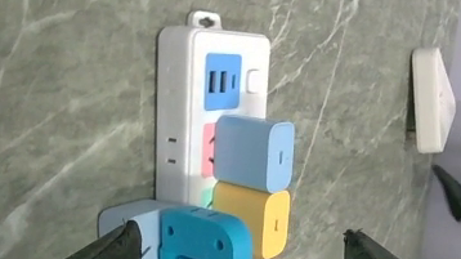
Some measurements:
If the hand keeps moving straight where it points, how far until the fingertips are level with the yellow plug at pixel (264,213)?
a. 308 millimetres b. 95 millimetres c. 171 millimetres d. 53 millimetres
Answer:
b
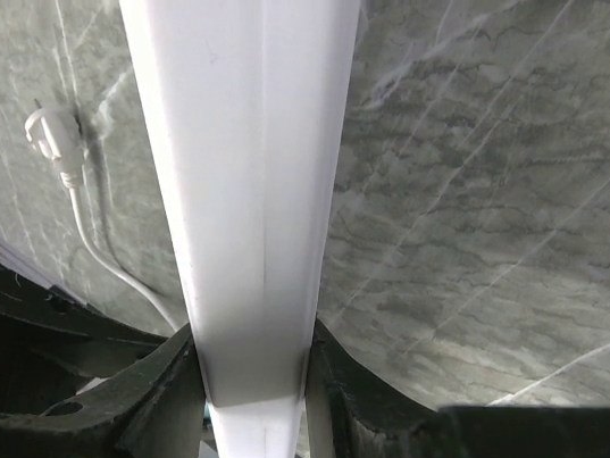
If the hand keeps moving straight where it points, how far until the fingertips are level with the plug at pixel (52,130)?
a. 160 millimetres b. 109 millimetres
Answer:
a
